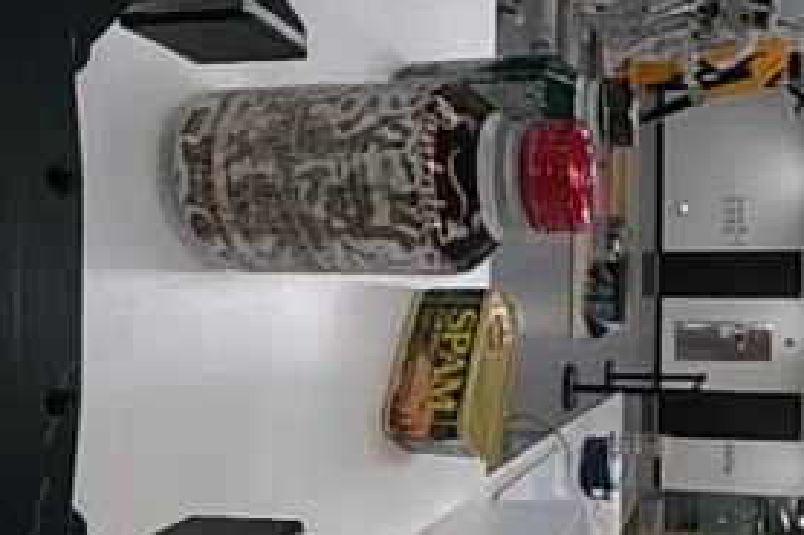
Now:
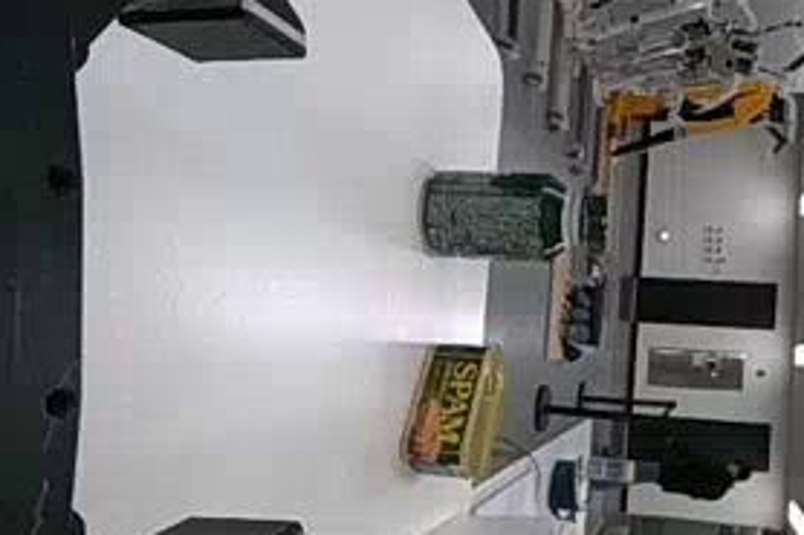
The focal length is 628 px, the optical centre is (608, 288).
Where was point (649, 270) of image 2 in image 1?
[670, 244]
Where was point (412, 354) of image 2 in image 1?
[395, 303]
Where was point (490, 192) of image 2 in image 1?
[477, 79]
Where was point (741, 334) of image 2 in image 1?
[768, 303]
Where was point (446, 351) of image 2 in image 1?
[437, 297]
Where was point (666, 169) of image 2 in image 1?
[683, 140]
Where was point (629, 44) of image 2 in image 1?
[638, 6]
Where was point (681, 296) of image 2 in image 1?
[704, 268]
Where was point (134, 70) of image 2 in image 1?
out of view
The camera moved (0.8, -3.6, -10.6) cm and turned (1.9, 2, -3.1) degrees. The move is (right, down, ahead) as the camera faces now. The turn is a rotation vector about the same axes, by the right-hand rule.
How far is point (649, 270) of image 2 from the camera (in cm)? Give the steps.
In image 1: (670, 244)
Lens distortion: small
Without the rotation = (670, 244) rotated by (-1.9, -2, 3.1) degrees = (650, 268)
Parallax in y = 268 - 270 = -2 px, too small to triangulate
Estimated depth: about 749.3 cm
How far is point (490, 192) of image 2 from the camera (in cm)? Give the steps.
In image 1: (477, 79)
Lens distortion: small
Without the rotation = (477, 79) rotated by (-1.9, -2, 3.1) degrees = (466, 93)
Parallax in y = 93 - 192 = -99 px
Pixels from centre = 93 - 288 = -195 px
Depth = (focal length * move down - pixels from centre * move ahead) / parallax = (628 * (-3.6) - (-195) * (-10.6)) / (-99) = (-2260.8 - 2067) / (-99) = -4327.8 / (-99) = 43.7 cm
